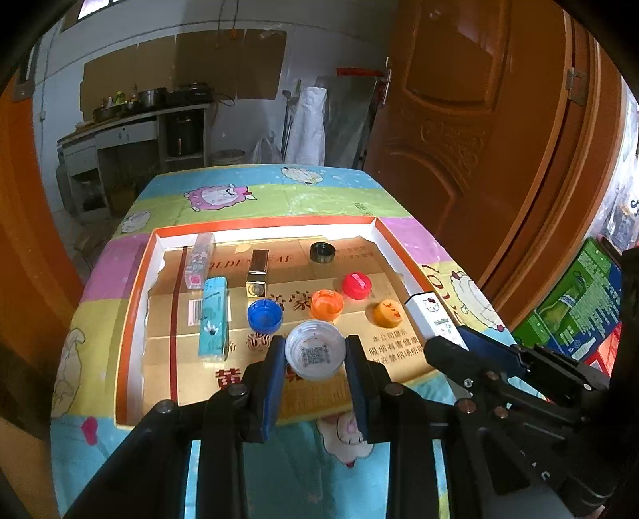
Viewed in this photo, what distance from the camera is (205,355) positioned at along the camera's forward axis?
173 millimetres

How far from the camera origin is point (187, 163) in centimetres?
139.7

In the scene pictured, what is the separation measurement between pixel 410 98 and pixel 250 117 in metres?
1.455

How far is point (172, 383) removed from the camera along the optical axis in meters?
0.159

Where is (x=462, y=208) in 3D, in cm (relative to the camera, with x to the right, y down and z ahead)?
(41.7, -20.2, 59.4)

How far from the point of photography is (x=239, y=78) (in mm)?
1389

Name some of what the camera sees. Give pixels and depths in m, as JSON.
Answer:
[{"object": "blue cap", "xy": [264, 314], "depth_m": 0.209}, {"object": "teal box", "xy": [214, 317], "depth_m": 0.195}, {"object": "white cap", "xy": [316, 351], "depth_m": 0.120}]

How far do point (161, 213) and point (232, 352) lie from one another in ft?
0.954

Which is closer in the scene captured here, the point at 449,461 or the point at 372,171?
the point at 449,461

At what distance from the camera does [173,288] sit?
223mm

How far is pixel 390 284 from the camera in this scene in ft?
0.916

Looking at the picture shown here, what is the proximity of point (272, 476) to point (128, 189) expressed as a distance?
1.931 meters

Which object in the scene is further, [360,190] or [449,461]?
[360,190]

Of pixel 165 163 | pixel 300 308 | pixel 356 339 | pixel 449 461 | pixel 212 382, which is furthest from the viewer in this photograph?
pixel 165 163

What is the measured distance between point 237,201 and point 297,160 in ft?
3.879

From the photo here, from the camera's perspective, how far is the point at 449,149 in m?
0.595

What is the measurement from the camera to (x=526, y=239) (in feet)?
1.430

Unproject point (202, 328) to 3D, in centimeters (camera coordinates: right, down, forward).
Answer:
(-9.6, 4.2, 18.8)
